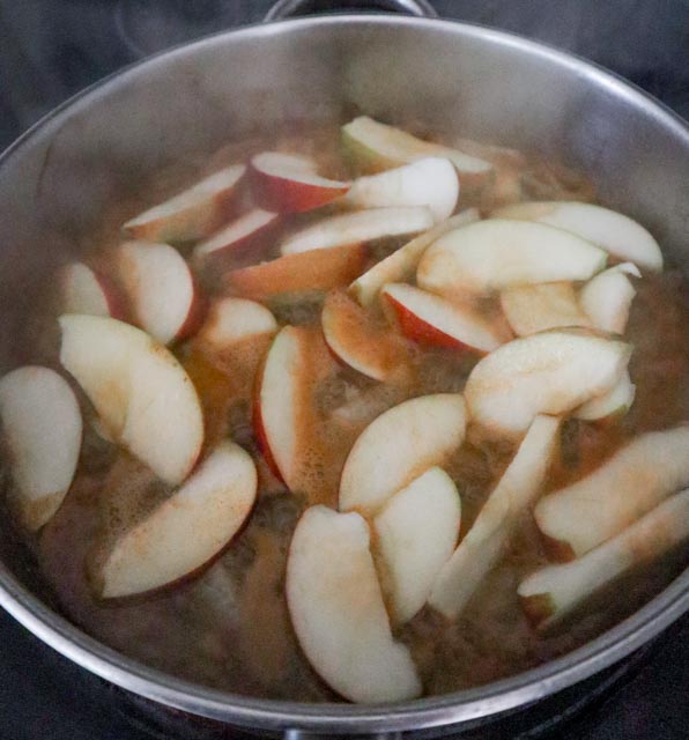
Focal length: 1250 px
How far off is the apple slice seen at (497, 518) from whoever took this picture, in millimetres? About 363 mm.
